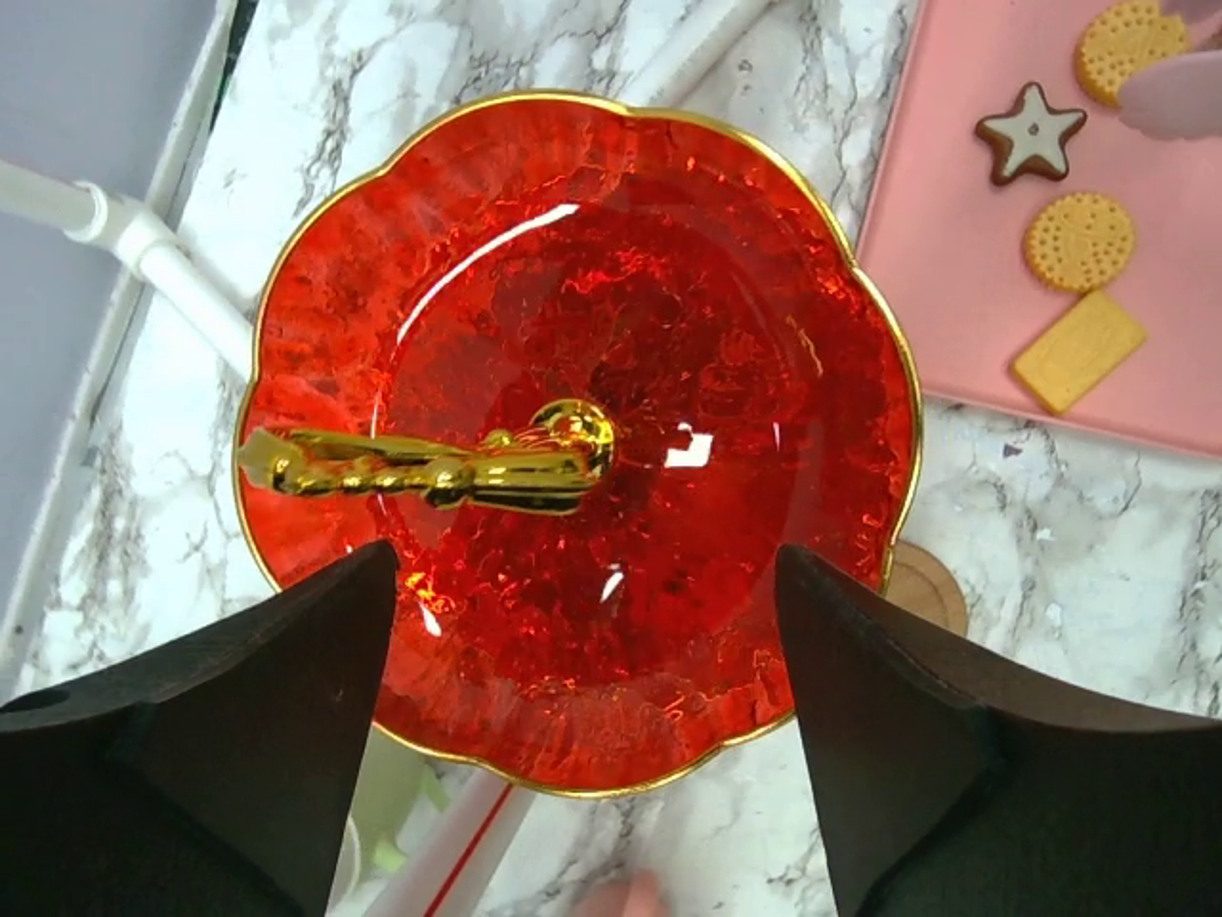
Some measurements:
How long is it, the square yellow cookie at pixel column 1093, row 339? Report lengths in m. A rough figure will do. Return JSON. Answer: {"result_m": 0.06}
Tell me how wide the square yellow cookie at pixel column 1093, row 339 is. Report lengths in m. A rough figure will do. Return JSON. Answer: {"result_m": 0.03}
i need the depth for the square yellow cookie at pixel column 1093, row 339
Report lengths in m. A rough figure will do. Return JSON. Answer: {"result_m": 0.36}
Let me know the depth of the brown cookie at pixel column 1028, row 134. Report lengths in m. A rough figure will do. Return JSON. Answer: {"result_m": 0.36}
